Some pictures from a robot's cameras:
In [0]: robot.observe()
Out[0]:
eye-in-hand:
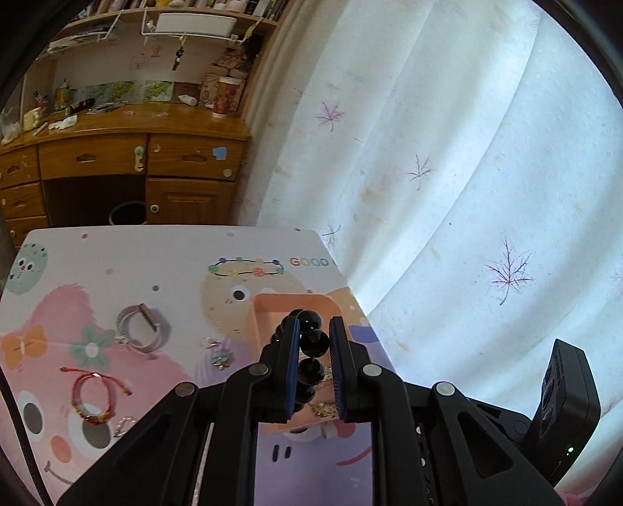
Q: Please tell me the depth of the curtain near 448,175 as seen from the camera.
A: 31.5 centimetres
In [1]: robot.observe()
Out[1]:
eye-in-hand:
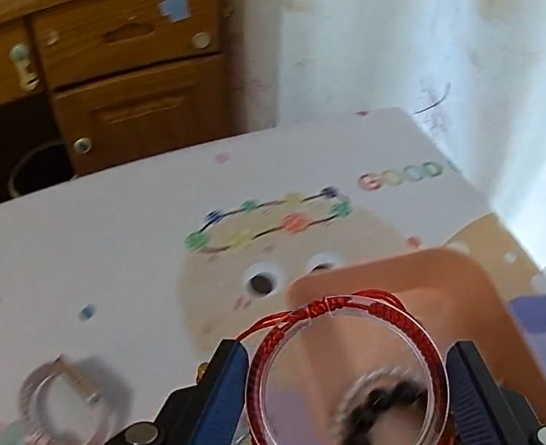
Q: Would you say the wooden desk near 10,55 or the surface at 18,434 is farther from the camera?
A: the wooden desk near 10,55
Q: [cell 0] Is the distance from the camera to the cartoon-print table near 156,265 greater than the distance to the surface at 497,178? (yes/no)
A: yes
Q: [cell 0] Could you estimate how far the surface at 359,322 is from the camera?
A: 40.0 centimetres
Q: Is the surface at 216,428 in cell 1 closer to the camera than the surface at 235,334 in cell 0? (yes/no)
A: yes
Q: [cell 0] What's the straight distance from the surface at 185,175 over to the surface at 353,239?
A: 63.4 centimetres
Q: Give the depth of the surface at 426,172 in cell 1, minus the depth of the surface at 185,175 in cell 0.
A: -32.4 centimetres
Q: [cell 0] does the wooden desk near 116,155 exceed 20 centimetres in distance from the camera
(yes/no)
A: yes
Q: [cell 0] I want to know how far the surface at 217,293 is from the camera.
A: 33.6 centimetres
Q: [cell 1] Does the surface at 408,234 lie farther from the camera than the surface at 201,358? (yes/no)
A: yes
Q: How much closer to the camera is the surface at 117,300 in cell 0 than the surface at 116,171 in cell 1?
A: 13.5 centimetres
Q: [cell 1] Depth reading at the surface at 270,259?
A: 32.0 centimetres
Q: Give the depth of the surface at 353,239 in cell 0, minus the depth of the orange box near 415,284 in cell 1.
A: 13.9 centimetres
